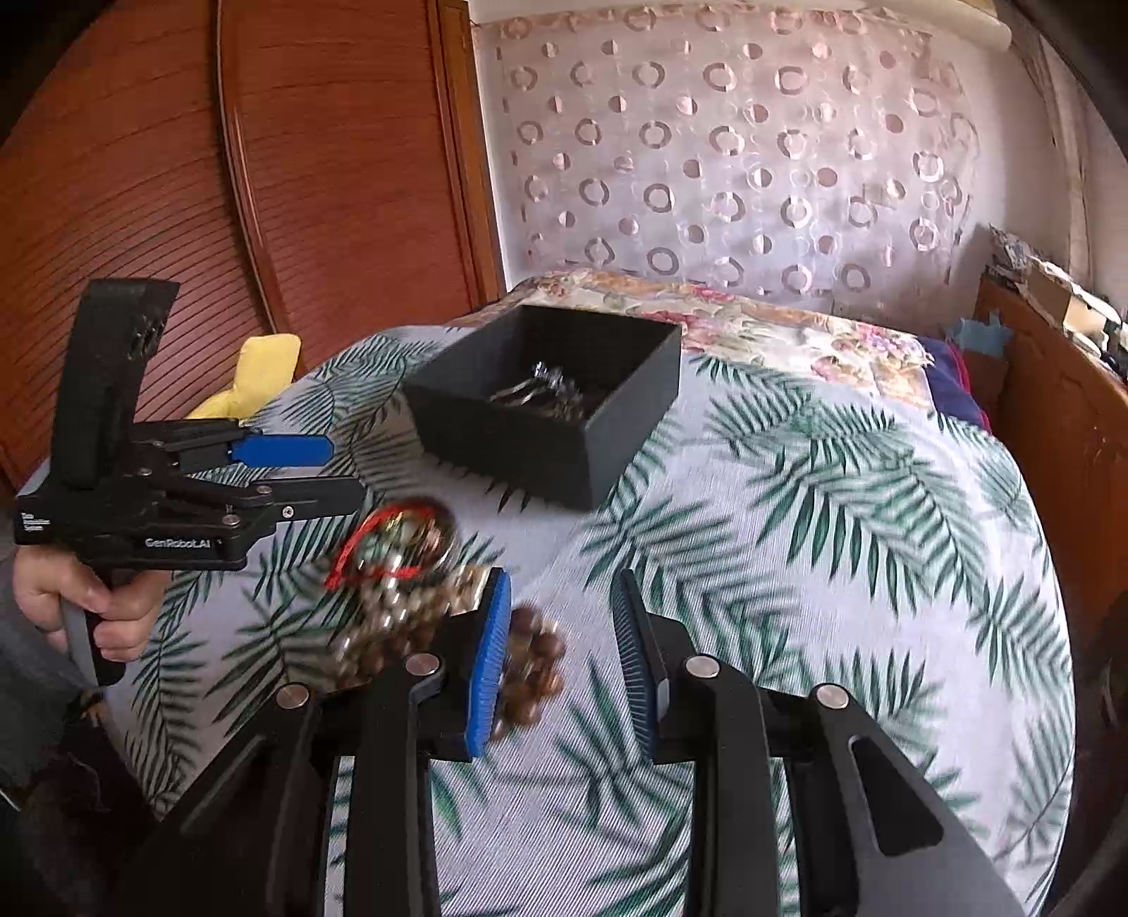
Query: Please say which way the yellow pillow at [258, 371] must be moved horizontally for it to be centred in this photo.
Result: Right
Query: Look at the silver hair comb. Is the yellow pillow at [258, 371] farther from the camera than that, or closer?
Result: Farther
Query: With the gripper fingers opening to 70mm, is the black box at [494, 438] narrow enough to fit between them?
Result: No
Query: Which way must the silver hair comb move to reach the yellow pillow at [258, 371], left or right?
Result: Left
